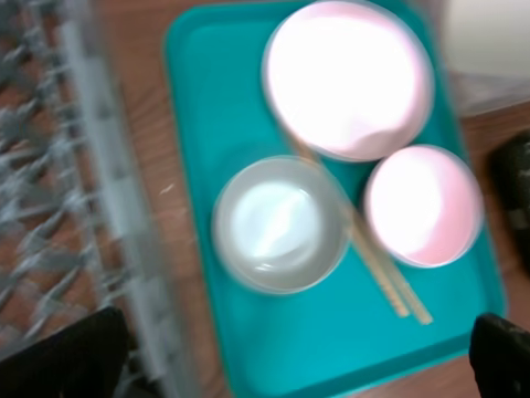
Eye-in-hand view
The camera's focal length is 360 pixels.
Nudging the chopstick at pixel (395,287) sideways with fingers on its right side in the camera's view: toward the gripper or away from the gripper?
Toward the gripper

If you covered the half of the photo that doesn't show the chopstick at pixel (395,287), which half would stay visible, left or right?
Right

